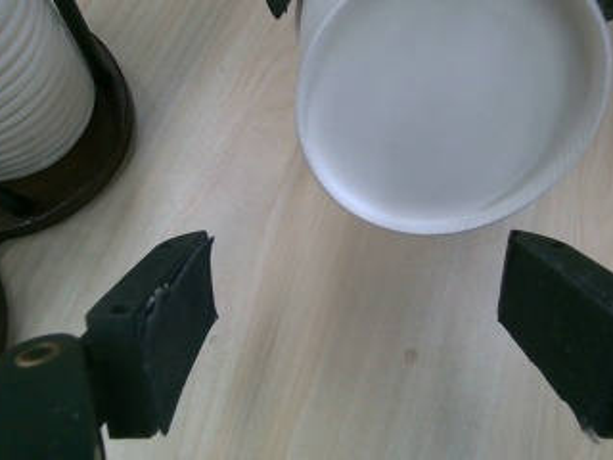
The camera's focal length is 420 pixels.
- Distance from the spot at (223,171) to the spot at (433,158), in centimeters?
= 12.5
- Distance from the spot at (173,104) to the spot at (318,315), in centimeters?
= 11.9
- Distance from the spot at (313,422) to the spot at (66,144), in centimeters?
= 15.0
